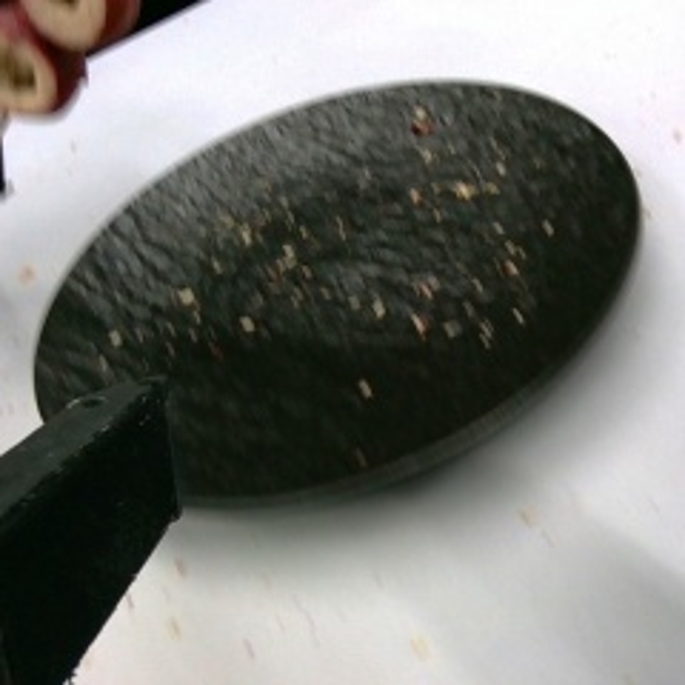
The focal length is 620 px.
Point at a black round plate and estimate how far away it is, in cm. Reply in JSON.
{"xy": [358, 278], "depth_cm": 21.7}
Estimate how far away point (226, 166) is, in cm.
27.5
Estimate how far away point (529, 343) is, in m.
0.167
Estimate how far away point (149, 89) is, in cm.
42.2
